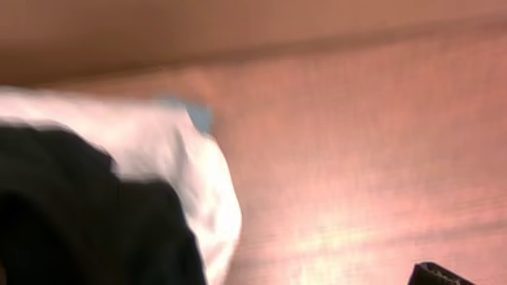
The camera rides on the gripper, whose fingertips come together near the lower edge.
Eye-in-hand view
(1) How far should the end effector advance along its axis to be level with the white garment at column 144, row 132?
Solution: 0.147 meters
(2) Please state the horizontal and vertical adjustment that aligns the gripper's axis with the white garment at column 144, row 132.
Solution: 0.036 meters left; 0.037 meters down
